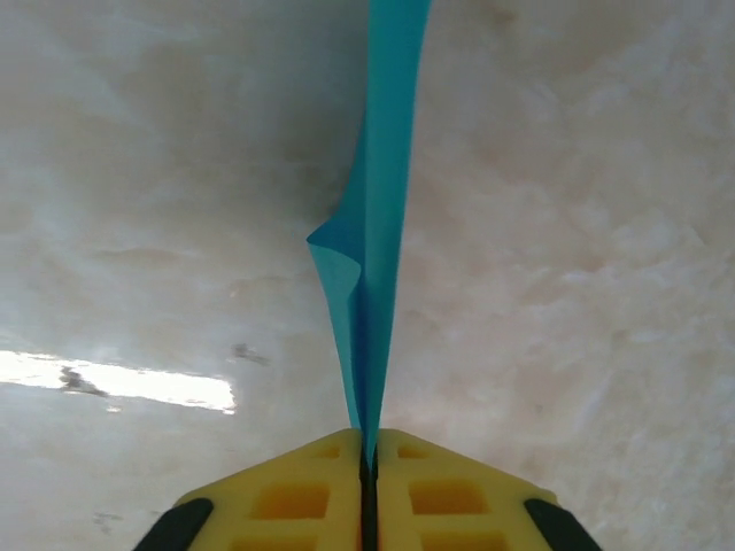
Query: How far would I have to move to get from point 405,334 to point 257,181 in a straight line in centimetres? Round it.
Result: 8
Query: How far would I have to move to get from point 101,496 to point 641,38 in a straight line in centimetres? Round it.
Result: 28
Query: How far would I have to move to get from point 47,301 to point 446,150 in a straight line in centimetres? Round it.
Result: 14
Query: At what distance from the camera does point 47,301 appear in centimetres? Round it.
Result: 14
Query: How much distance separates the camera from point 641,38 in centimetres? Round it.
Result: 19
